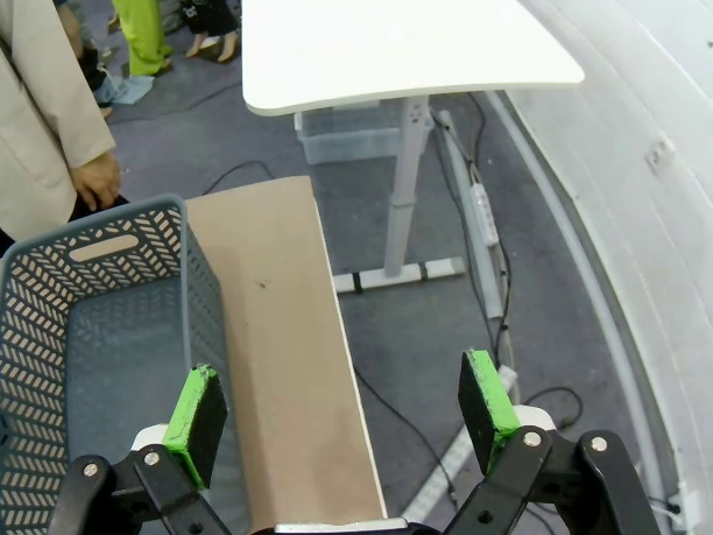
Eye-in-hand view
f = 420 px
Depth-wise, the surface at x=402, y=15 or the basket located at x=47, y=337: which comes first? the basket located at x=47, y=337
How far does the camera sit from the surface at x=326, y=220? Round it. 157 centimeters
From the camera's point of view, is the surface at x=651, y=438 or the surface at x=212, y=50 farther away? the surface at x=212, y=50
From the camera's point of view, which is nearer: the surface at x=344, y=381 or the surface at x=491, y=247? the surface at x=344, y=381
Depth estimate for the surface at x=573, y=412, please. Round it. 121 centimeters
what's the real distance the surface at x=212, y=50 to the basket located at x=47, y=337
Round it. 208 centimeters
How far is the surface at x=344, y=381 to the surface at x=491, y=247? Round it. 120 centimeters
